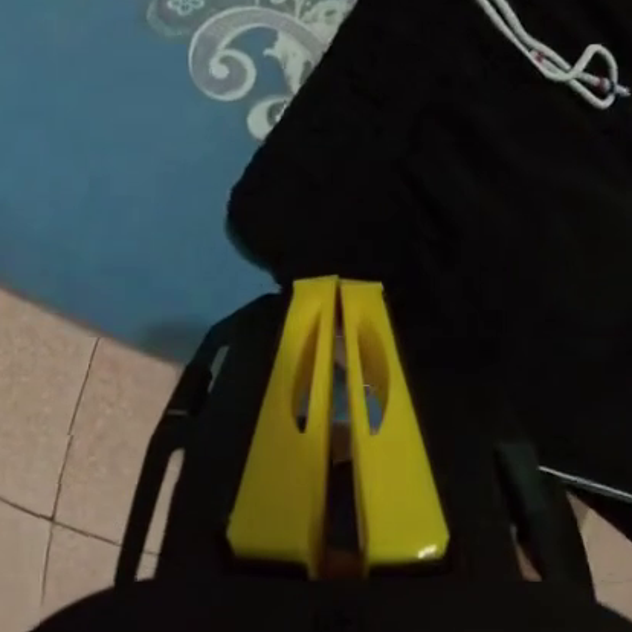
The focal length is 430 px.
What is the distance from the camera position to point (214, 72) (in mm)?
189

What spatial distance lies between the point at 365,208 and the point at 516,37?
0.156 metres

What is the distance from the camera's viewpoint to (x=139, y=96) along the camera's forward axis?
0.180 m

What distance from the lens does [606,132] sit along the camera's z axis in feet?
0.789

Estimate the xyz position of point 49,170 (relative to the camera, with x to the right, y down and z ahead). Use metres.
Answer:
(-0.124, -0.066, 0.171)

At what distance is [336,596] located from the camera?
52 mm

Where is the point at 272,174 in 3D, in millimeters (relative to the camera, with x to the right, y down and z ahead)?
(-21, -65, 193)

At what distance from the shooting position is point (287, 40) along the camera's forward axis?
199mm

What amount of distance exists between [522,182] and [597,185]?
6.8 cm

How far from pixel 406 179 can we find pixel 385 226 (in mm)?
28

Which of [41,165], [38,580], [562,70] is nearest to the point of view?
[41,165]

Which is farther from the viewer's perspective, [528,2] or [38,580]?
[38,580]

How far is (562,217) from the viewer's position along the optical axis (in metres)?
0.230

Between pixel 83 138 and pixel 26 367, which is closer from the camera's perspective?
pixel 83 138

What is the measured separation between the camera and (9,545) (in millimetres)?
597

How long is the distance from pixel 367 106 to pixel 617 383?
24.3cm

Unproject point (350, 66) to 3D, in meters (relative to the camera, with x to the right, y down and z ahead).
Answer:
(0.016, -0.127, 0.197)

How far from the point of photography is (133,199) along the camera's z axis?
7.13 inches

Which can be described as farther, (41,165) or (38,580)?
(38,580)

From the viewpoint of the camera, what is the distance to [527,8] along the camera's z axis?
0.708 ft

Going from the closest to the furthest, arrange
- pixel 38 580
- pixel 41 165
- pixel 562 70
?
1. pixel 41 165
2. pixel 562 70
3. pixel 38 580

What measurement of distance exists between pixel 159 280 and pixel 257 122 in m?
0.088

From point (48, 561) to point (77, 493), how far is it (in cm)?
15.7
